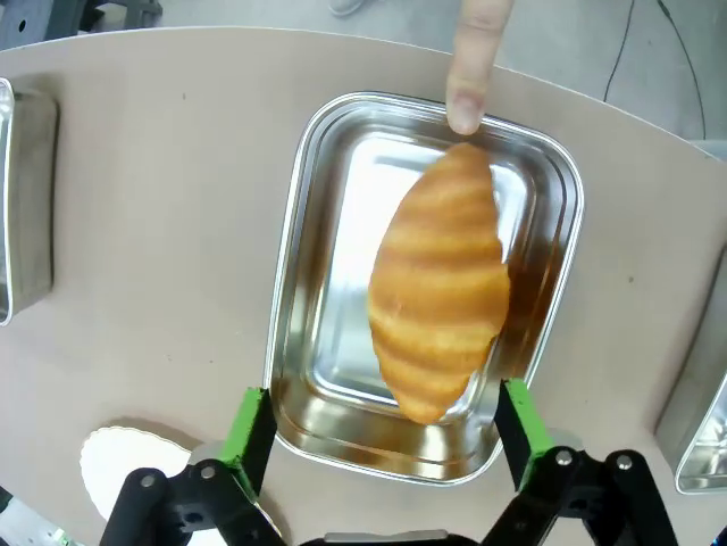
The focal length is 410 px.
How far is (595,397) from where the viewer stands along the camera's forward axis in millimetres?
240

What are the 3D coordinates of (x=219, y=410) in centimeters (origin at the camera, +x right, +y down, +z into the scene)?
(-10.6, 9.4, 27.7)

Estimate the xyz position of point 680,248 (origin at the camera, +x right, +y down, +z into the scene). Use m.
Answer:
(0.203, -0.021, 0.206)

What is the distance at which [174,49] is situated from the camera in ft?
0.69

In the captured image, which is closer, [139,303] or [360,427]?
[360,427]

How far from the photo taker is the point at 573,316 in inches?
9.00

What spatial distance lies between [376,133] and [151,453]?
295 millimetres

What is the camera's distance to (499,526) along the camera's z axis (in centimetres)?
7.2

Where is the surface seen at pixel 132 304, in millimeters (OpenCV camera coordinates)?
(-168, 16, 264)

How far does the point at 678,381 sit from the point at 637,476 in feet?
0.73

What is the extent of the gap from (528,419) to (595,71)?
121.4cm

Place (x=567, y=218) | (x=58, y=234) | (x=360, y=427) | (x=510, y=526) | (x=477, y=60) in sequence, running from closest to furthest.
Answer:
1. (x=510, y=526)
2. (x=477, y=60)
3. (x=567, y=218)
4. (x=360, y=427)
5. (x=58, y=234)

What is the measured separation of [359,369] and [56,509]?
49.3cm

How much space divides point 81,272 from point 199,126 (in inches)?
5.97

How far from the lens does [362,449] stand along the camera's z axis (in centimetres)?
21.7

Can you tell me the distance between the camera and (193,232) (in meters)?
0.24

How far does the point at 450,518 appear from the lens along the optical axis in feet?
0.92

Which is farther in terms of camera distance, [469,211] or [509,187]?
[509,187]

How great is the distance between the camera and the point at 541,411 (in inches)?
9.47

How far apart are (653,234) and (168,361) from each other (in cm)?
33.9

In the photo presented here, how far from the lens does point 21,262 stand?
0.22m

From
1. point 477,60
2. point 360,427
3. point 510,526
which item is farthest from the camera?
point 360,427
